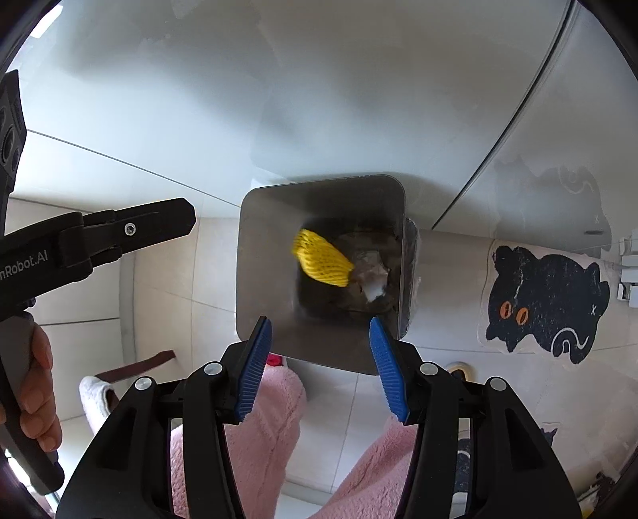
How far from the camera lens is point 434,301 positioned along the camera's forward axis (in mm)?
545

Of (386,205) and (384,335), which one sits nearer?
(384,335)

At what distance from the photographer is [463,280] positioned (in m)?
0.525

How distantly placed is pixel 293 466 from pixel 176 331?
664 millimetres

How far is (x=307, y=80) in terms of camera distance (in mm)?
107

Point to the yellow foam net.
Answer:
[321,260]

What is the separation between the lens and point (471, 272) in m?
0.519

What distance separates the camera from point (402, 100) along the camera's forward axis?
112 millimetres

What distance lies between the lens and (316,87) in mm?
113

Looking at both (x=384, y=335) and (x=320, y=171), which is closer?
(x=384, y=335)

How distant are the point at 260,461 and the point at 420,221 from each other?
1.636 feet

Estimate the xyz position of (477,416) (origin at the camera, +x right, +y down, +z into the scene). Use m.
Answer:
(0.054, 0.053, 0.058)

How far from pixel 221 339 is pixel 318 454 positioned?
50.0 cm

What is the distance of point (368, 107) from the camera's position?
12.6cm

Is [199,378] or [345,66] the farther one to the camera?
[345,66]

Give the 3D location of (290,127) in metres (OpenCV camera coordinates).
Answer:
(-0.020, -0.101, 0.162)

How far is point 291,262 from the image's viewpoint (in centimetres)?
30.3

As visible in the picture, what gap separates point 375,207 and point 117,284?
1.116 metres
